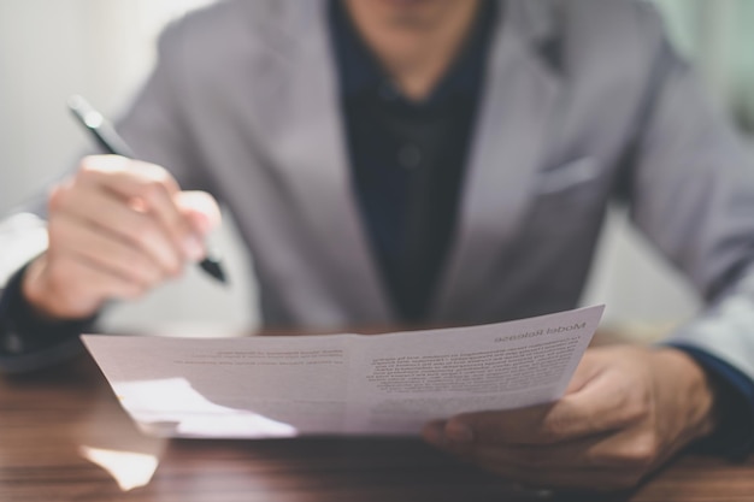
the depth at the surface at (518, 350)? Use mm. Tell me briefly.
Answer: The depth of the surface at (518, 350) is 666 millimeters.
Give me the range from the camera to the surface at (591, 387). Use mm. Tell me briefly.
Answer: The surface at (591, 387) is at a depth of 731 millimeters.
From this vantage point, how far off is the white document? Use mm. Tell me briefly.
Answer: Seen from the camera, the white document lies at a depth of 679 millimeters.
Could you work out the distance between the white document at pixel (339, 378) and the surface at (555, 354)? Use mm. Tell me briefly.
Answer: The distance from the white document at pixel (339, 378) to the surface at (555, 354) is 129 millimeters.
